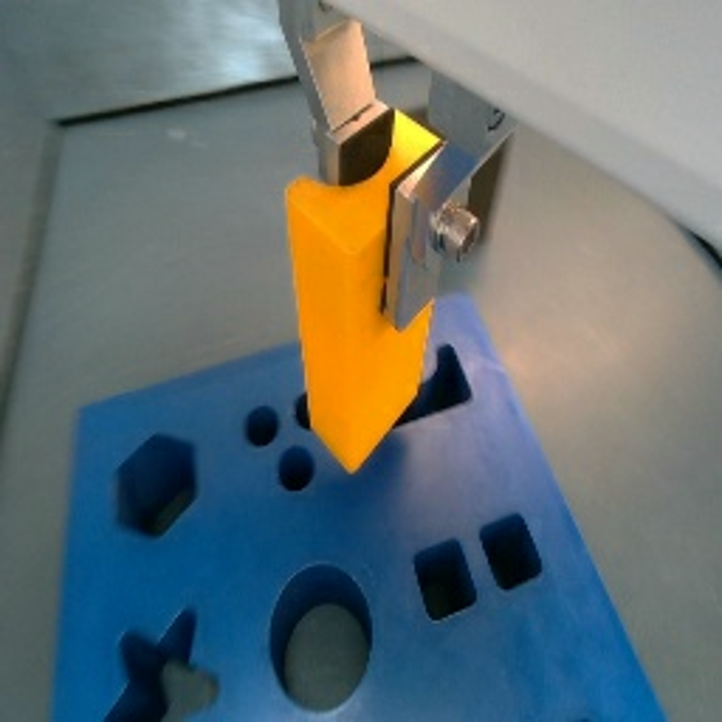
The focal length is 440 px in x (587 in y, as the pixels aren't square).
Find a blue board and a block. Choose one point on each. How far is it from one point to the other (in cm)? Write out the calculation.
Blue board: at (207, 520), depth ≈ 20.8 cm
Block: at (362, 373), depth ≈ 15.7 cm
Difference across the image ≈ 8.9 cm
Depth difference = 20.8 − 15.7 = 5.1 cm
Total distance = √(difference across the image² + depth difference²) = √(8.9² + 5.1²) = 10.3 cm
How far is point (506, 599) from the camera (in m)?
0.190
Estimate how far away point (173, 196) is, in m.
0.397
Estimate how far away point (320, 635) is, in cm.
22.6
